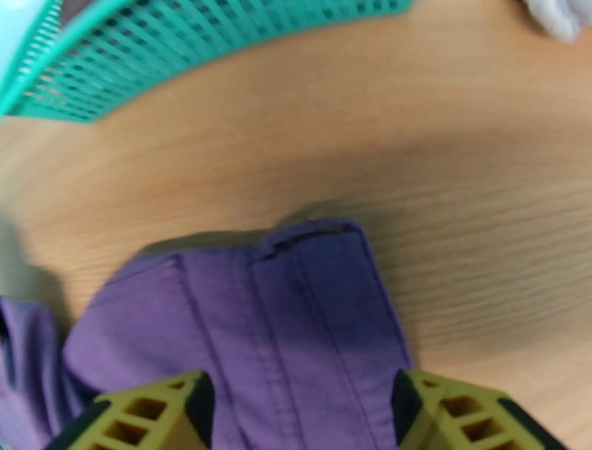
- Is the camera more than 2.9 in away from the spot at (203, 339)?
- yes
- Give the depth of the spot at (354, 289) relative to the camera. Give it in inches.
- roughly 5.6 in
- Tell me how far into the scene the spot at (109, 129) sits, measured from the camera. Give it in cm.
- roughly 20.1 cm
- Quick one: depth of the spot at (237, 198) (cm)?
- roughly 16.6 cm
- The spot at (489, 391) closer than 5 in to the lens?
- yes
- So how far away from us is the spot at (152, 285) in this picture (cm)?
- roughly 15.8 cm
